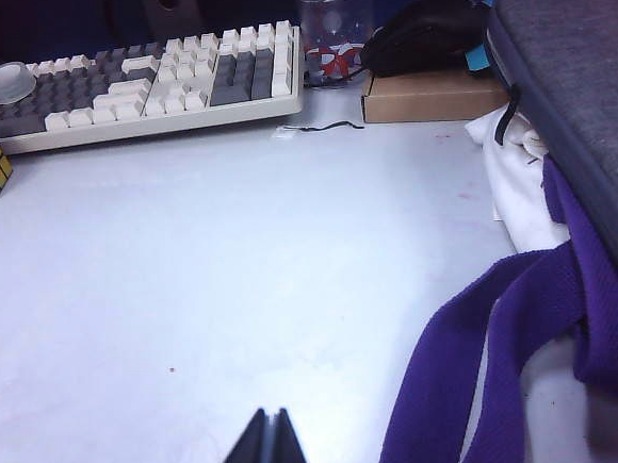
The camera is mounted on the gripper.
So how far is the spot at (x=78, y=321) from the spot at (x=212, y=34) in inches? Digits only.
Answer: 13.7
Can you tell if the spot at (x=254, y=314) is more than 20 inches away from the camera?
Answer: No
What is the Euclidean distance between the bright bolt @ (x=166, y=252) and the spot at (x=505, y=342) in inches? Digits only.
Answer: Not in view
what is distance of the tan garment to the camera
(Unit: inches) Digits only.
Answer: Not in the image
how far away is the grey case from the camera in this shot
(Unit: inches) Digits only.
Answer: 9.9
